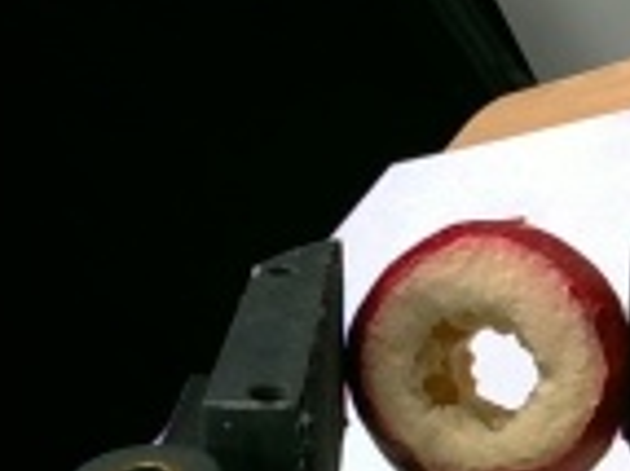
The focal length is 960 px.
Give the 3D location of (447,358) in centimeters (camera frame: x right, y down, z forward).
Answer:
(1.2, 1.1, 8.5)

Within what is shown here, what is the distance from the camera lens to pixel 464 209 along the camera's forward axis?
511 millimetres

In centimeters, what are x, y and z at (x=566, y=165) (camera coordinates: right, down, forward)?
(12.6, -3.5, 46.9)

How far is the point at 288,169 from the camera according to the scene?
1.380 m

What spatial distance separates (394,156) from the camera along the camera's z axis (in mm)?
1462

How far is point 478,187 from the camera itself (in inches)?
20.60

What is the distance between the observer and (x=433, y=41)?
1.390 meters

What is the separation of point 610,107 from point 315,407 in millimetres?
473

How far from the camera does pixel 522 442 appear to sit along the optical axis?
0.264 feet

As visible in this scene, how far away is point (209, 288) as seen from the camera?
51.86 inches

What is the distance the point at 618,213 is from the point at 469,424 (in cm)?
34.1

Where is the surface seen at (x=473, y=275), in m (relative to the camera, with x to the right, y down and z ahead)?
(0.014, 0.003, 0.082)

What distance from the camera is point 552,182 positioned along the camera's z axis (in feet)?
1.523

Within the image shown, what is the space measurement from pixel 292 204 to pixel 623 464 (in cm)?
111.1

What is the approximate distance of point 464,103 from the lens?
144.3cm

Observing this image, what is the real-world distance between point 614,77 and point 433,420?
51.1cm
